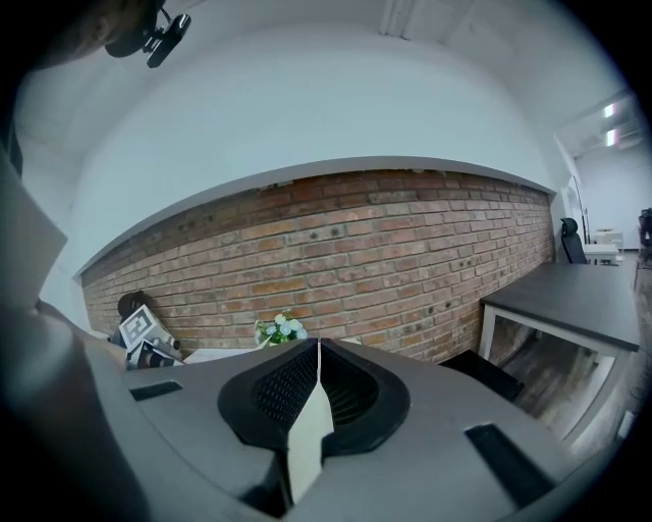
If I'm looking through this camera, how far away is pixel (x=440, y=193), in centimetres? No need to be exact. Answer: approx. 60cm
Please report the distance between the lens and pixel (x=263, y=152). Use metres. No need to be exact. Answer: approx. 0.45m
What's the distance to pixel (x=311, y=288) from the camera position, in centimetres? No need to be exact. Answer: approx. 60cm
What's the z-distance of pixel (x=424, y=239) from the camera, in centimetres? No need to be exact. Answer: approx. 60cm
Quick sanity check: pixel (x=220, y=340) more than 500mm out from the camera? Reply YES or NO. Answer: YES
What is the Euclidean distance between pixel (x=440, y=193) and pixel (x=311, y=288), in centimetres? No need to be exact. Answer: approx. 75cm
